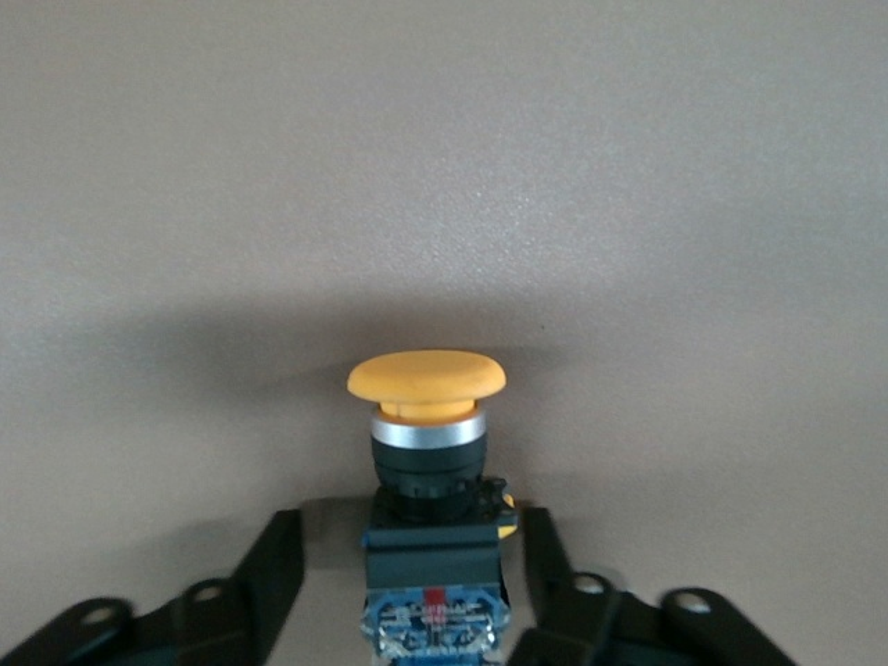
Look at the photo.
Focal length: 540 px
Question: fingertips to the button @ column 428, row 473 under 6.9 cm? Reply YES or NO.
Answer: YES

